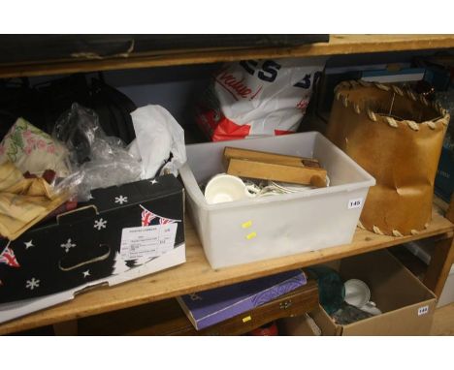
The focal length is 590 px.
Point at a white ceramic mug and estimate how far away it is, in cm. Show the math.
Pixel: (226, 189)
Opposite edges: (205, 190), (254, 195)
Size in the image = √((254 - 205)² + (195 - 190)²) = 49 px
Physical size ≈ 11.1 cm
Depth = focal length · physical size / size in the image = 590 · 11.1 / 49 = 133.7 cm
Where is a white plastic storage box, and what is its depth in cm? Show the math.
Pixel: (275, 211)
Opposite edges: (189, 213), (373, 184)
Size in the image = √((373 - 189)² + (213 - 184)²) = 186 px
Physical size ≈ 39.7 cm
Depth = focal length · physical size / size in the image = 590 · 39.7 / 186 = 125.9 cm
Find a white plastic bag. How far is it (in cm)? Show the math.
Pixel: (258, 98)
Opposite edges: (197, 122), (322, 69)
Size in the image = √((322 - 197)² + (122 - 69)²) = 136 px
Physical size ≈ 32.3 cm
Depth = focal length · physical size / size in the image = 590 · 32.3 / 136 = 140.1 cm
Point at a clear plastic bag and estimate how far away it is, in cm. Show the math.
Pixel: (92, 154)
Opposite edges: (66, 112), (113, 185)
Size in the image = √((113 - 66)² + (185 - 112)²) = 87 px
Physical size ≈ 17.0 cm
Depth = focal length · physical size / size in the image = 590 · 17.0 / 87 = 115.3 cm
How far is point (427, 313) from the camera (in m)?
1.53
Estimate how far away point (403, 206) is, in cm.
132.7
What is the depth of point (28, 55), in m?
0.97
